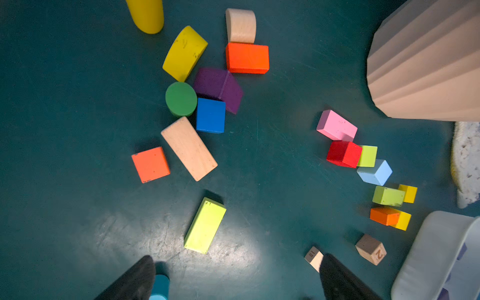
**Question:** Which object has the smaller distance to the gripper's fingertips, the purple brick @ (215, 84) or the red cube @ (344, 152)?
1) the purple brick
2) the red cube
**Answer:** 1

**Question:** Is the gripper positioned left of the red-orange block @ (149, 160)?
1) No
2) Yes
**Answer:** 1

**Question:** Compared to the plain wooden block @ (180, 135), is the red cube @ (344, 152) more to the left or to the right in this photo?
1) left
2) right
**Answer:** 2

